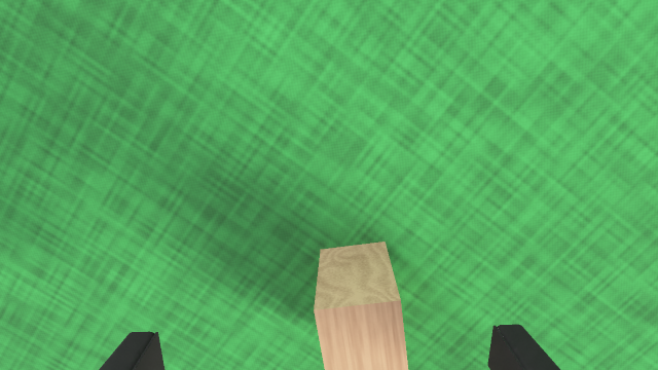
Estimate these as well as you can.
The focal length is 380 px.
(1) How far is it, along the gripper's heading, from the fingertips to the surface at (570, 47)? Roughly is fine.
Solution: 3 centimetres.
(2) In the image, to point at the block at (359, 309), up or down for the end effector?
Solution: Up.
(3) which way in the cam pic up or down so the jaws face the surface at (600, 102)
Solution: Up.
(4) Say whether the surface at (53, 287) is less than 5.4 centimetres from the pincer tips. Reply YES or NO.
Solution: NO.
(5) What's the remaining forward stroke to the surface at (600, 102)? Roughly is fine.
Solution: 3 centimetres.
